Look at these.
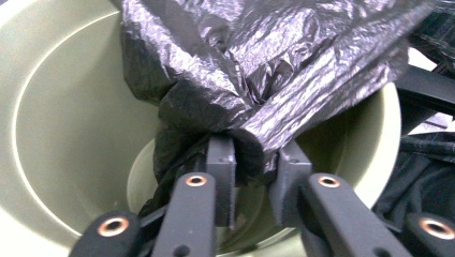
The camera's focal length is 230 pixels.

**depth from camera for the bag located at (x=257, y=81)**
0.096 m.

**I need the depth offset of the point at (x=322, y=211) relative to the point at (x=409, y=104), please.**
-0.403 m.

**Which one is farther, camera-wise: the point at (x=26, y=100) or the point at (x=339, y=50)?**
The point at (x=26, y=100).

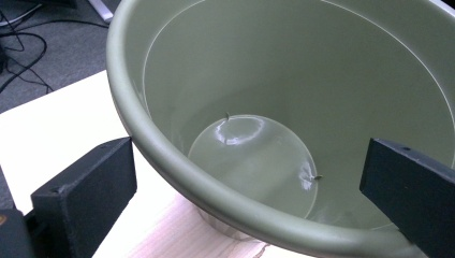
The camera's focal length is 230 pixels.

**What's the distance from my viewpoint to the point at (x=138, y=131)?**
0.088 m.

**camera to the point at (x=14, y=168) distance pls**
0.271 m.

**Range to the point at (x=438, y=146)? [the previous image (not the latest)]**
0.391 m.

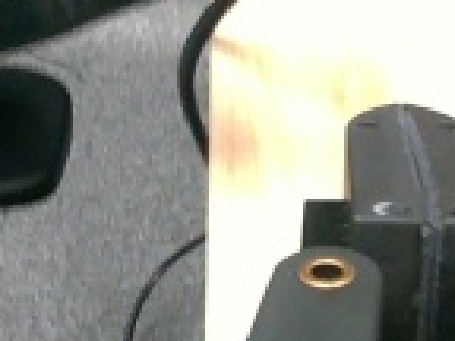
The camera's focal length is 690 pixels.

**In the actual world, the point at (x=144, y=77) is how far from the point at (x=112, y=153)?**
0.183 m.

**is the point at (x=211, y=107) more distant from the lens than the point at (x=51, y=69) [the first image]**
Nope.

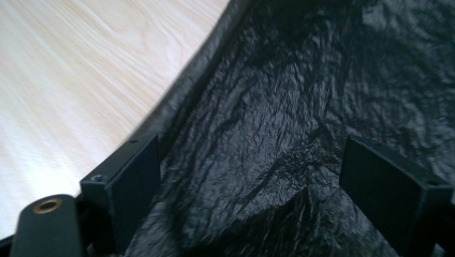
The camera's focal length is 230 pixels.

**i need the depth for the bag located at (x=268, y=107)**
0.149 m.

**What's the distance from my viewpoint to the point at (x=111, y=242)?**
0.065 m.

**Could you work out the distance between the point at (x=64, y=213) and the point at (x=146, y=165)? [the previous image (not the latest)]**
0.153 m.

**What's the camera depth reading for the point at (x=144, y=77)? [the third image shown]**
1.342 m.

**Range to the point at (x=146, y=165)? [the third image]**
1.219 m.

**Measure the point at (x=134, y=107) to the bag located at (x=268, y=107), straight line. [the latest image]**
0.085 m.

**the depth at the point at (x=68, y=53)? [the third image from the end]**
1.316 m.

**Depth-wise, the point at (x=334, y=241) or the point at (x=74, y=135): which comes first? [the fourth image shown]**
The point at (x=334, y=241).

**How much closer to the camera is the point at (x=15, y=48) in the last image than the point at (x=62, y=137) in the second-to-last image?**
0.206 m.

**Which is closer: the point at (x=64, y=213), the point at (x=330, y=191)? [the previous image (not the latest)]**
The point at (x=330, y=191).

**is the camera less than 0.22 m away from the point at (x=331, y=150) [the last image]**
Yep.

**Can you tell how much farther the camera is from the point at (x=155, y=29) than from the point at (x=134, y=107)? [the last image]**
0.036 m.

